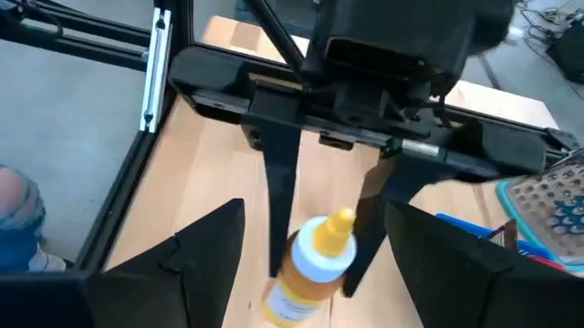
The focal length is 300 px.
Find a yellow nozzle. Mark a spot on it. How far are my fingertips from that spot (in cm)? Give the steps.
Where the fingertips would meet: pixel (319, 213), depth ~ 10.9 cm
Yellow nozzle: pixel (333, 231), depth ~ 13.1 cm
Forward = object depth - fingertip depth = 13.1 - 10.9 = 2.2 cm
Right of the fingertips ~ 0.8 cm
Down from the fingertips ~ 1.2 cm
Total distance = sqrt(forward**2 + right**2 + down**2) = sqrt(2.2**2 + 0.8**2 + 1.2**2) = 2.6 cm
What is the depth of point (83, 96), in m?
1.32
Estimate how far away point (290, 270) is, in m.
0.15
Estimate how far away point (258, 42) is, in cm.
53.8
